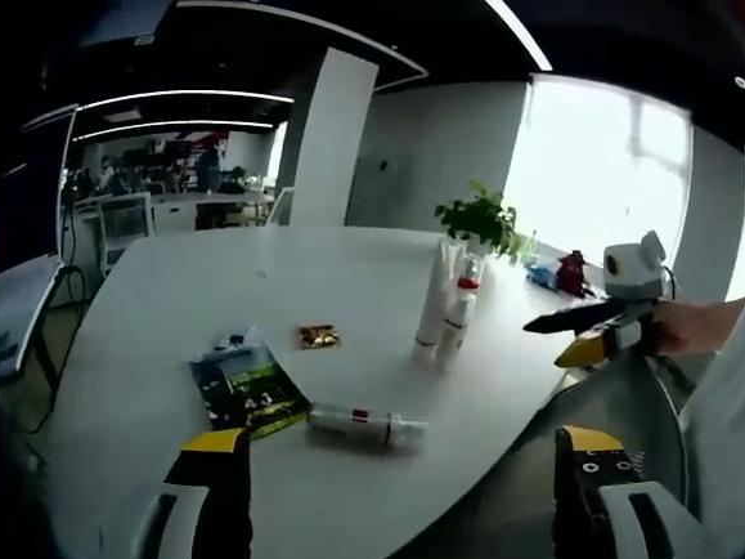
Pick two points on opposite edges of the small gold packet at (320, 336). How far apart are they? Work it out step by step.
True size ≈ 6.2 cm
Edge pixels: (299, 338), (338, 335)
Apparent size = √((338 − 299)² + (338 − 335)²) = 39 px
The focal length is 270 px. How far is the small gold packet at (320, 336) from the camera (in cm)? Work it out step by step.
Distance from the camera = focal length × true size / apparent size = 270 × 6.2 / 39 = 42.9 cm
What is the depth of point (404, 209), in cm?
327.1
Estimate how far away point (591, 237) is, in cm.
197.3
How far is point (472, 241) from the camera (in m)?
1.110
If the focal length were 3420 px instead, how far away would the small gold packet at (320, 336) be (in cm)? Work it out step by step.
Distance from the camera = focal length × true size / apparent size = 3420 × 6.2 / 39 = 543.7 cm
